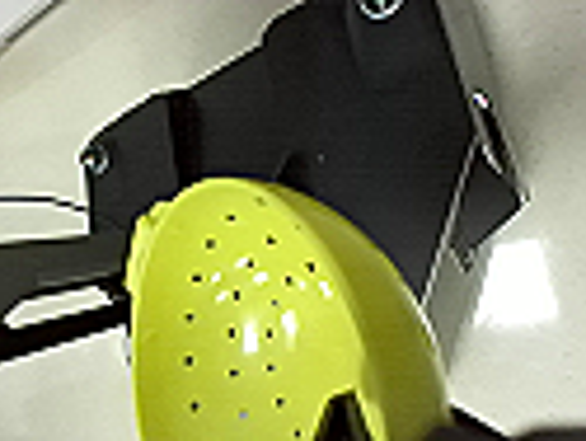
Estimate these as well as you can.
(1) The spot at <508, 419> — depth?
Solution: around 25.8 in
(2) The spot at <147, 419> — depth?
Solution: around 7.2 in
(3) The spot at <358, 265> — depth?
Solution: around 5.7 in
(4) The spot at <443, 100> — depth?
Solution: around 16.8 in
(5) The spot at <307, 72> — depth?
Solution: around 20.5 in
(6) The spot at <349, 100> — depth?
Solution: around 19.2 in
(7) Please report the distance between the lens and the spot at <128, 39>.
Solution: around 44.2 in
